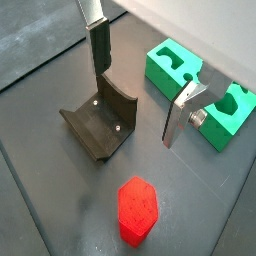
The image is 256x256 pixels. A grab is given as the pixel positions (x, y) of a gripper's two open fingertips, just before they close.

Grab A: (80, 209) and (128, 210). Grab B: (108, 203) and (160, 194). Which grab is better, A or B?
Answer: B

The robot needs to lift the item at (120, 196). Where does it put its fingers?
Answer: [[110, 199], [162, 223]]

